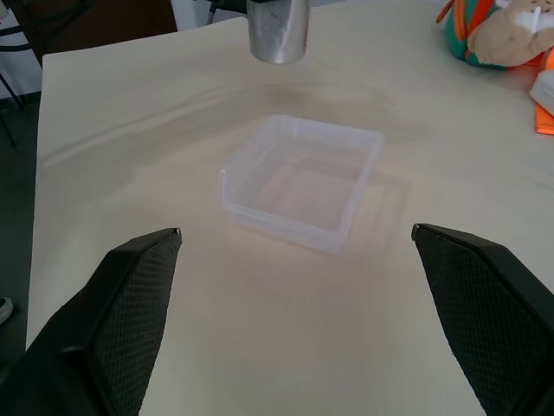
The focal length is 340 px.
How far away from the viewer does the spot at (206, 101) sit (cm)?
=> Looks like 41.5 cm.
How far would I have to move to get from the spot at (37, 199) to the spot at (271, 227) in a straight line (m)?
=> I'd say 0.214 m.
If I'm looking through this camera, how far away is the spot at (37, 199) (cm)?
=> The camera is 30.1 cm from the spot at (37, 199).
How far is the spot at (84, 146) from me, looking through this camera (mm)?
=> The depth is 358 mm.
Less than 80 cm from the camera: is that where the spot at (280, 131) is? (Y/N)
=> Y
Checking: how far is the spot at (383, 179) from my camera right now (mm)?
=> Maybe 301 mm.
